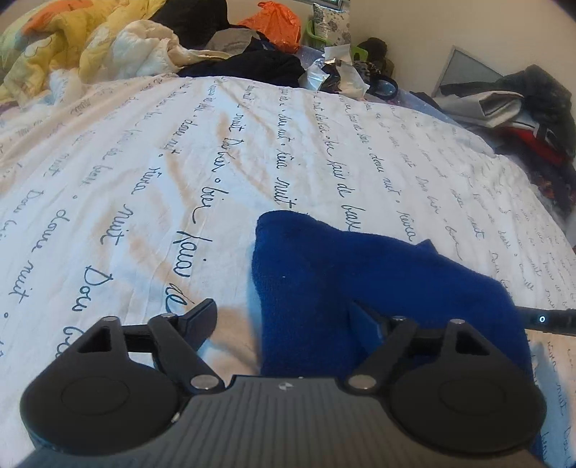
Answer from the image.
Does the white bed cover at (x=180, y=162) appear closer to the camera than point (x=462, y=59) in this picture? yep
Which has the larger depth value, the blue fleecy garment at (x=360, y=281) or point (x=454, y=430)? the blue fleecy garment at (x=360, y=281)
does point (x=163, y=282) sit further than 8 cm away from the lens yep
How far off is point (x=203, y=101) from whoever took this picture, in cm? 37.4 cm
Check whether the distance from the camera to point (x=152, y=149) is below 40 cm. yep
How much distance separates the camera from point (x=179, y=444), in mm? 39 mm
